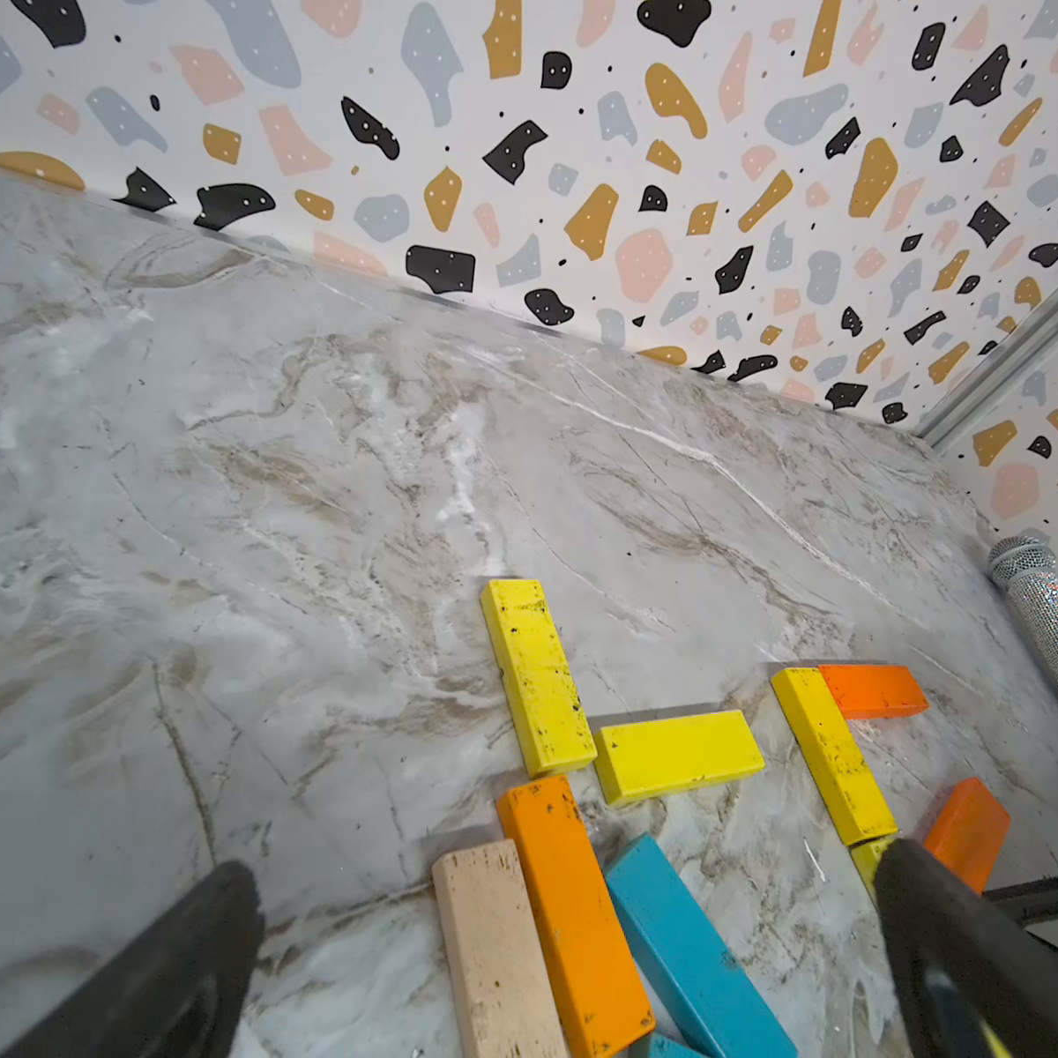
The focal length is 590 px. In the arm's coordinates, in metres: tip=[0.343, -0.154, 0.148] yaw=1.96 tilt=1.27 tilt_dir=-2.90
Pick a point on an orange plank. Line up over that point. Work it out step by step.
Orange plank: at (605, 1011)
Spot straight below the gripper: (366, 1021)
Offset right in the image ≈ 0.077 m
Offset up in the image ≈ 0.005 m
Image right, in the arm's axes = (cos(yaw), sin(yaw)) = (cos(1.96), sin(1.96)) = (-0.379, 0.925)
Image up, in the arm's axes = (-sin(yaw), cos(yaw)) = (-0.925, -0.379)
Move = offset right × image right + offset up × image up = 0.077 × (-0.379, 0.925) + 0.005 × (-0.925, -0.379) = (-0.034, 0.069) m
New position = tip + move = (0.343, -0.154) + (-0.034, 0.069) = (0.309, -0.085) m
Distance to move = √((-0.034)² + 0.069²) = 0.077 m
Lined up before the move (within 0.02 m)? 0.077 ≥ 0.02, so no
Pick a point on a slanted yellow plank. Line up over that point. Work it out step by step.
Slanted yellow plank: at (846, 784)
Spot straight below the gripper: (366, 1021)
Offset right in the image ≈ 0.229 m
Offset up in the image ≈ 0.104 m
Image right, in the arm's axes = (cos(yaw), sin(yaw)) = (cos(1.96), sin(1.96)) = (-0.379, 0.925)
Image up, in the arm's axes = (-sin(yaw), cos(yaw)) = (-0.925, -0.379)
Move = offset right × image right + offset up × image up = 0.229 × (-0.379, 0.925) + 0.104 × (-0.925, -0.379) = (-0.183, 0.172) m
New position = tip + move = (0.343, -0.154) + (-0.183, 0.172) = (0.160, 0.018) m
Distance to move = √((-0.183)² + 0.172²) = 0.251 m
Lined up before the move (within 0.02 m)? 0.251 ≥ 0.02, so no
